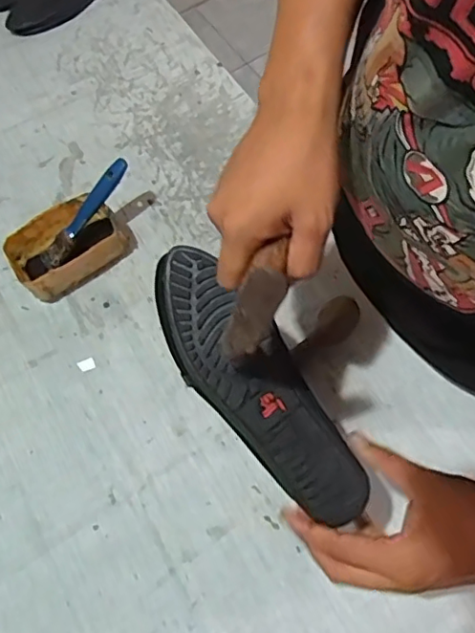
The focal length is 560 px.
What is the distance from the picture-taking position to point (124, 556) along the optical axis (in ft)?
1.936

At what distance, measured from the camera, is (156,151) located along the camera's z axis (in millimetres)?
733

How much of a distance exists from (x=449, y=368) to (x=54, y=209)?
46.7 cm

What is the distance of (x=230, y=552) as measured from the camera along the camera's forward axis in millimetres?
596

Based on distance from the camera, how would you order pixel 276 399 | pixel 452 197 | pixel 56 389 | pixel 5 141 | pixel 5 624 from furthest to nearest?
pixel 5 141 > pixel 56 389 > pixel 5 624 > pixel 276 399 > pixel 452 197

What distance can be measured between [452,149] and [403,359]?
1.236ft

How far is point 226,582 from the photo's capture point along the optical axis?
58.9cm

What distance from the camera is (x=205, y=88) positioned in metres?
0.761

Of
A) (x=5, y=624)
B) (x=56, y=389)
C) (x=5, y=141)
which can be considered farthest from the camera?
(x=5, y=141)

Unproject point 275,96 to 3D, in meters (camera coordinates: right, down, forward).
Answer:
(0.026, -0.147, 0.356)

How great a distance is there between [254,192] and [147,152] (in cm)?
42.1

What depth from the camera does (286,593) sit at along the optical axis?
1.926ft

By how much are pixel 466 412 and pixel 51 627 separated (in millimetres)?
458

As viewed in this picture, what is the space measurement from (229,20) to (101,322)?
1630 mm

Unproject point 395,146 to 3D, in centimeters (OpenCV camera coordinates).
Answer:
(9.6, -10.4, 33.5)

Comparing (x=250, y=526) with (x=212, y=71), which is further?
(x=212, y=71)

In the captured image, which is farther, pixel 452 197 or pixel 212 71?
pixel 212 71

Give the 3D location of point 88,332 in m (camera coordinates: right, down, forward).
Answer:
(-0.174, 0.016, 0.660)

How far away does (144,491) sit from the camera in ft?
1.999

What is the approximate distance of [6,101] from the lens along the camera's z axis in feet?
2.466

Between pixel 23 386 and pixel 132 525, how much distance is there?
0.189 metres

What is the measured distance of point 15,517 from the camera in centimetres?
60.2

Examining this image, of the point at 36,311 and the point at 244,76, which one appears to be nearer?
the point at 36,311
